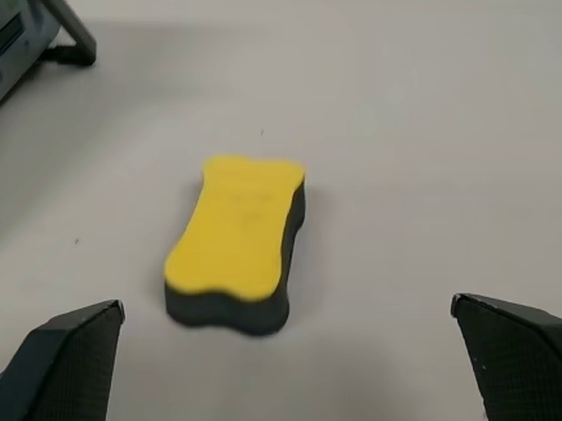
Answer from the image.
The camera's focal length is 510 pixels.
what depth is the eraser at Depth: 15.2 cm.
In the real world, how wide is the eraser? Just about 3.3 cm.
